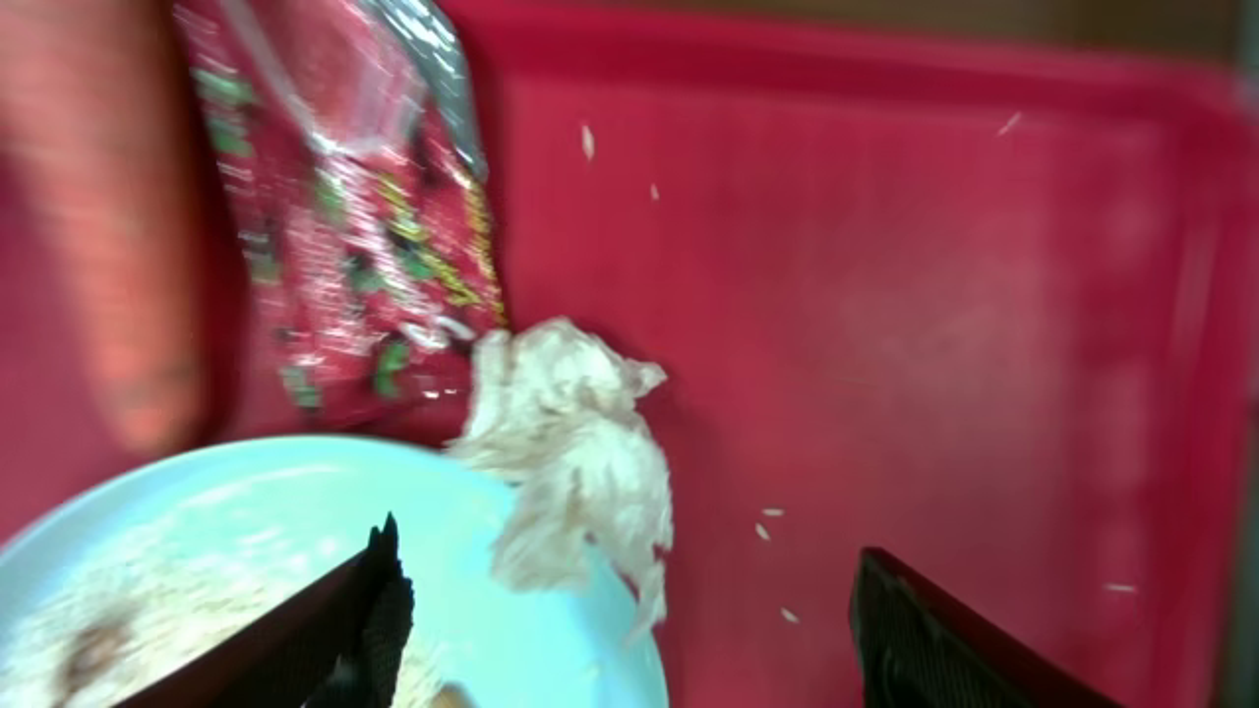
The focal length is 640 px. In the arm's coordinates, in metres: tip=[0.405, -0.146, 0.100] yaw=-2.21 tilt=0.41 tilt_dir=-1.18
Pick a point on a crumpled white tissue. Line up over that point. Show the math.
Crumpled white tissue: pixel (571, 463)
Where the gripper would land: (569, 466)
Offset right in the image ≈ 0.001 m
Offset up in the image ≈ 0.001 m
Image right, in the arm's axes = (cos(yaw), sin(yaw)) = (cos(-2.21), sin(-2.21)) = (-0.597, -0.803)
Image up, in the arm's axes = (-sin(yaw), cos(yaw)) = (0.803, -0.597)
Move = offset right * image right + offset up * image up = 0.001 * (-0.597, -0.803) + 0.001 * (0.803, -0.597) = (0.000, -0.001) m
Goal = tip + move = (0.405, -0.146) + (0.000, -0.001) = (0.405, -0.147) m
Length of the move = sqrt(0.000^2 + (-0.001)^2) = 0.001 m
Lined up before moving (within 0.02 m)? 0.001 < 0.02, so yes
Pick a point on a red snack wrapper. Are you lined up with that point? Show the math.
Red snack wrapper: pixel (347, 217)
Where the gripper would land: (569, 466)
Offset right in the image ≈ -0.053 m
Offset up in the image ≈ 0.060 m
Image right, in the arm's axes = (cos(yaw), sin(yaw)) = (cos(-2.21), sin(-2.21)) = (-0.597, -0.803)
Image up, in the arm's axes = (-sin(yaw), cos(yaw)) = (0.803, -0.597)
Move = offset right * image right + offset up * image up = -0.053 * (-0.597, -0.803) + 0.060 * (0.803, -0.597) = (0.080, 0.007) m
Goal = tip + move = (0.405, -0.146) + (0.080, 0.007) = (0.485, -0.139) m
Length of the move = sqrt(0.080^2 + 0.007^2) = 0.080 m
Lined up (within 0.02 m)? 0.080 >= 0.02, so no
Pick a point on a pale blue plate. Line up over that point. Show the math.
Pale blue plate: pixel (296, 496)
Where the gripper would land: (569, 466)
Offset right in the image ≈ -0.070 m
Offset up in the image ≈ -0.012 m
Image right, in the arm's axes = (cos(yaw), sin(yaw)) = (cos(-2.21), sin(-2.21)) = (-0.597, -0.803)
Image up, in the arm's axes = (-sin(yaw), cos(yaw)) = (0.803, -0.597)
Move = offset right * image right + offset up * image up = -0.070 * (-0.597, -0.803) + (-0.012) * (0.803, -0.597) = (0.032, 0.063) m
Goal = tip + move = (0.405, -0.146) + (0.032, 0.063) = (0.437, -0.083) m
Length of the move = sqrt(0.032^2 + 0.063^2) = 0.071 m
Lined up before moving (within 0.02 m)? 0.071 >= 0.02, so no
